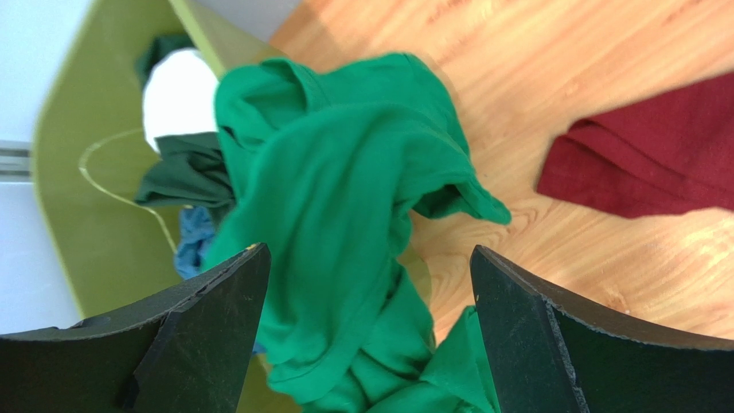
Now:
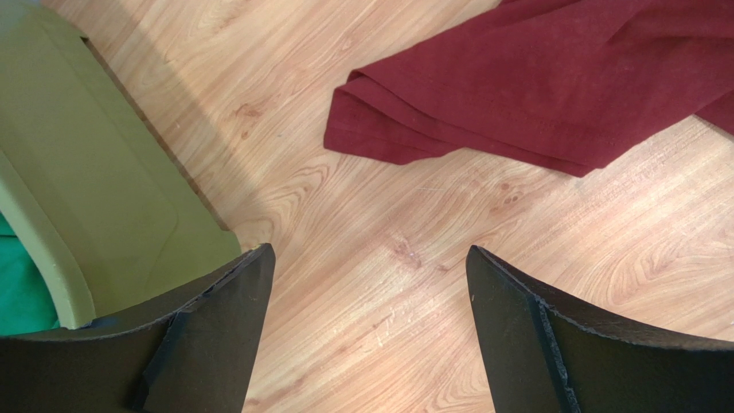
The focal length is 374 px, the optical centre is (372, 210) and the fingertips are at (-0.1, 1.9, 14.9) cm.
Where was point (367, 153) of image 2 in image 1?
[587, 202]
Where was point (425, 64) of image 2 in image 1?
[675, 116]
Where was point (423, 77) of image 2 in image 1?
[671, 129]
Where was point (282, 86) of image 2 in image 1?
[493, 127]
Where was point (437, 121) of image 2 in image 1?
[685, 178]
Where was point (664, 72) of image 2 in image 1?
out of view
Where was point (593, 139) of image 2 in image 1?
out of view
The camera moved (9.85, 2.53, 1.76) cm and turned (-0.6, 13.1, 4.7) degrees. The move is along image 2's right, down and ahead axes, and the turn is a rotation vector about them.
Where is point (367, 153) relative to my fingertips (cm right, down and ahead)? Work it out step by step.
In image 1: (587, 202)
Lens distortion: small
Without the rotation = (587, 202) rotated by (0.6, -13.1, -4.7) degrees = (484, 186)
Disparity in x = 484 - 367 = 117 px
Pixels from centre = 484 - 372 = 112 px
Depth = (focal length * move right - pixels from centre * move ahead) / disparity = (374 * 9.85 - 112 * 1.76) / 117 = (3683.9 - 197.12) / 117 = 3486.78 / 117 = 29.8 cm
Right of the camera = (x - centre x) * depth / focal length = (367 - 372) * 29.8 / 374 = -0.4 cm
Down from the camera = (y - centre y) * depth / focal length = (153 - 210) * 29.8 / 374 = -4.5 cm
Offset = (right, down, depth) - fingertips = (-0.4, -4.5, 29.8) - (-0.1, 1.9, 14.9) = (-0.3, -6.4, 14.9) cm
Between the fingers? no
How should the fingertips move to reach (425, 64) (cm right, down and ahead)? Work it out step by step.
In image 1: (675, 116)
Lens distortion: small
Without the rotation = (675, 116) rotated by (0.6, -13.1, -4.7) degrees = (547, 107)
Disparity in x = 547 - 425 = 122 px
Pixels from centre = 547 - 372 = 175 px
Depth = (focal length * move right - pixels from centre * move ahead) / disparity = (374 * 9.85 - 175 * 1.76) / 122 = (3683.9 - 308) / 122 = 3375.9 / 122 = 27.7 cm
Right of the camera = (x - centre x) * depth / focal length = (425 - 372) * 27.7 / 374 = 3.9 cm
Down from the camera = (y - centre y) * depth / focal length = (64 - 210) * 27.7 / 374 = -10.8 cm
Offset = (right, down, depth) - fingertips = (3.9, -10.8, 27.7) - (-0.1, 1.9, 14.9) = (4.0, -12.7, 12.8) cm
Between the fingers? no
